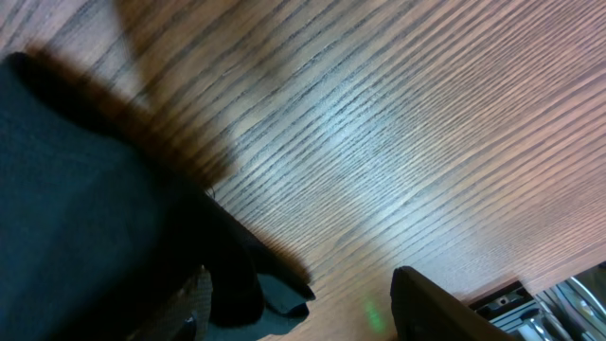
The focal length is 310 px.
**How much distance separates the camera from the spot at pixel [353, 257]?
[a] 0.208 metres [b] 0.354 metres**
[a]

**Find which of the spot at pixel [279, 17] and the spot at pixel [451, 44] lies farther from the camera.
[a] the spot at pixel [279, 17] [b] the spot at pixel [451, 44]**
[b]

**Find the depth of the spot at pixel [65, 43].
[a] 0.189 metres [b] 0.098 metres [c] 0.051 metres**
[b]

**Which sits in front relative to the camera, the spot at pixel [490, 136] or the spot at pixel [414, 249]?
[a] the spot at pixel [490, 136] [b] the spot at pixel [414, 249]**
[a]

**How far do you reckon the spot at pixel [279, 17] is from the spot at pixel [414, 249]?
[a] 0.417 metres [b] 0.275 metres [c] 0.181 metres**
[c]

**depth from camera for the spot at pixel [478, 89]
[a] 0.337 metres [b] 0.144 metres [c] 0.220 metres**
[b]

